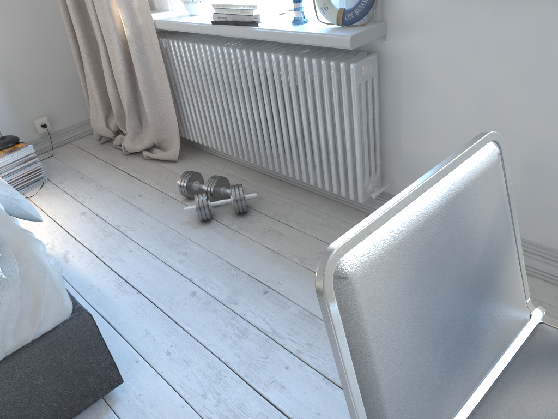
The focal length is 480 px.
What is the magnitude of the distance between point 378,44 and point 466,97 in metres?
0.36

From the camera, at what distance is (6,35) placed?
2.82 m

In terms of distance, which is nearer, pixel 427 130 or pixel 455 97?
pixel 455 97

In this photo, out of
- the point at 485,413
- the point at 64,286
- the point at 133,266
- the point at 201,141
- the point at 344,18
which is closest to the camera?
the point at 485,413

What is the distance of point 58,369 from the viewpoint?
48.7 inches

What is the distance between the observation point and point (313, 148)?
6.54 feet

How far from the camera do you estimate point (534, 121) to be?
139 centimetres

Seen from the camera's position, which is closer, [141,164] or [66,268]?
[66,268]

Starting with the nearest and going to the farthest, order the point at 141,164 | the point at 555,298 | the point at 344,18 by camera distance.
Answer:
the point at 555,298 < the point at 344,18 < the point at 141,164

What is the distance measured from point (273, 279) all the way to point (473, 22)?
40.9 inches

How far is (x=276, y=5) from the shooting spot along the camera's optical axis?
6.10 ft

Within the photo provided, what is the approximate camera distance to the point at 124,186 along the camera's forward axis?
2555 mm

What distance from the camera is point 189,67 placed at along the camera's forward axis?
2317 millimetres

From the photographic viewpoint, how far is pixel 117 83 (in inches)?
104

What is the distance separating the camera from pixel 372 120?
1754 millimetres

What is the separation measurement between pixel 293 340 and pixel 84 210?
55.4 inches

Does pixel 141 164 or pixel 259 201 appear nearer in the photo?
pixel 259 201

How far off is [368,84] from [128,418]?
51.0 inches

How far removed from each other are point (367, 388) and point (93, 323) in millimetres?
896

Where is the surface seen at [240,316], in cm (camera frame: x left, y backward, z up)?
(13, -161, -33)

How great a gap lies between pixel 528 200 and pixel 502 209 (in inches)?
35.0

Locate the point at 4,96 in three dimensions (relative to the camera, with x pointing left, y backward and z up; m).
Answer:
(1.65, -2.91, 0.73)

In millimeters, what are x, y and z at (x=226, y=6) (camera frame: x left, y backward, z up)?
(206, -1890, 829)
